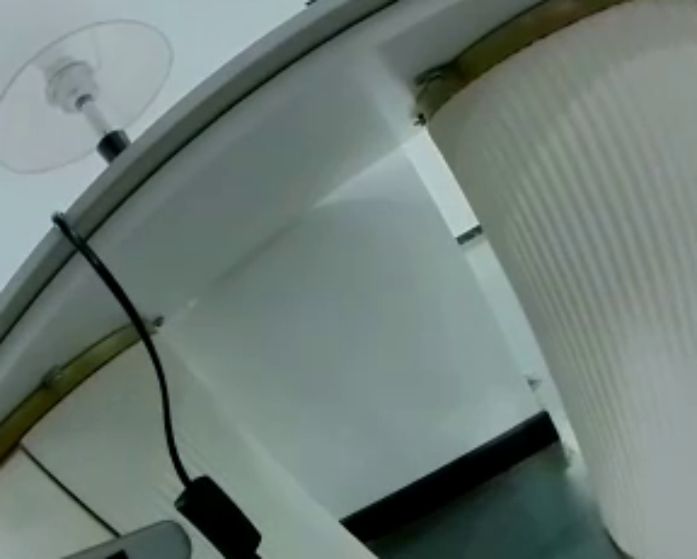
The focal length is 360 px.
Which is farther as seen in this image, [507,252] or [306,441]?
[306,441]

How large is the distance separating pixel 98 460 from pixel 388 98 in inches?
15.97

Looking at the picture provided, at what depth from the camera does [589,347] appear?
297 mm

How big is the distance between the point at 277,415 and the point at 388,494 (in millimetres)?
347

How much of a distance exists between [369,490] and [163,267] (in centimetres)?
73.0

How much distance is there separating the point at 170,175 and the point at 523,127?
0.232 m

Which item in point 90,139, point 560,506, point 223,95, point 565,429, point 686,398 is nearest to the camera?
point 223,95

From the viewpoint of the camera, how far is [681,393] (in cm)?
25.1

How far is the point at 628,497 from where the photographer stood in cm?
33.1

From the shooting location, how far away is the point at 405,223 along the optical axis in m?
0.694

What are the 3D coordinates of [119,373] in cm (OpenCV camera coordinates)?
(-24.5, 8.6, 35.3)

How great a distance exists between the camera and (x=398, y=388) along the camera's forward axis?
74.1cm

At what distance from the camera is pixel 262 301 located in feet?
2.372

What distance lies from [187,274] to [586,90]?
0.431 m

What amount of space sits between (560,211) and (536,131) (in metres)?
0.063

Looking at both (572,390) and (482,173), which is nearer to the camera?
(482,173)

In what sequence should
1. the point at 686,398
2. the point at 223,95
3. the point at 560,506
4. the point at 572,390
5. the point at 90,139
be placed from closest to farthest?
the point at 223,95, the point at 686,398, the point at 572,390, the point at 90,139, the point at 560,506

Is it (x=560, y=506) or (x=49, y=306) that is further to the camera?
(x=560, y=506)

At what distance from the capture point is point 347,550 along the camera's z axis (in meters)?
0.486

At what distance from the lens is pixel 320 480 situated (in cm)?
78.7

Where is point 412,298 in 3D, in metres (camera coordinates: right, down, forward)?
(0.124, 0.035, 0.712)

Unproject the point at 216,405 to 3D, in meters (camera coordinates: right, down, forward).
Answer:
(-0.182, 0.161, 0.463)

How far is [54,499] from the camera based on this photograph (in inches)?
9.66
